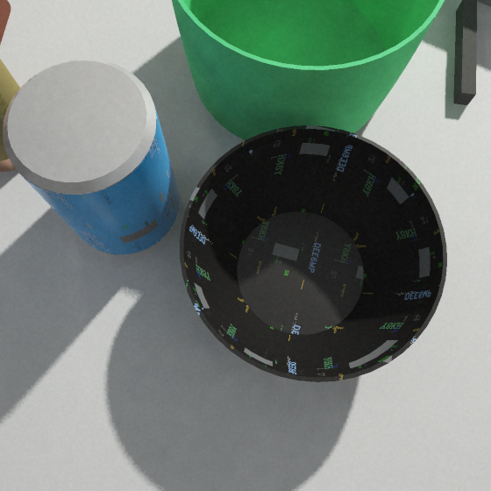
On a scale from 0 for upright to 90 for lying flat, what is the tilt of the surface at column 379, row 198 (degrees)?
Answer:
27
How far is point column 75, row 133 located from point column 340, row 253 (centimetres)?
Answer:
18.2
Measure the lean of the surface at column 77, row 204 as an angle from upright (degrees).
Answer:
0
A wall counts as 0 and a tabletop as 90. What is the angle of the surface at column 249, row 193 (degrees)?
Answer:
31
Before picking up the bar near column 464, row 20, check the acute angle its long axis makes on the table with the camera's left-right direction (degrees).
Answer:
82
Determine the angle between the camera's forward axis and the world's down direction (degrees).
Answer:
17
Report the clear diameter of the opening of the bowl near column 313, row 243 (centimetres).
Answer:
14.0
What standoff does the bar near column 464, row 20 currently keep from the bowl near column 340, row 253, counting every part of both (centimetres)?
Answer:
11.1
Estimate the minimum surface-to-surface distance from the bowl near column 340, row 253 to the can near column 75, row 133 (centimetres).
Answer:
1.7
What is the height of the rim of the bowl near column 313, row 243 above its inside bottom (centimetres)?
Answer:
6.0
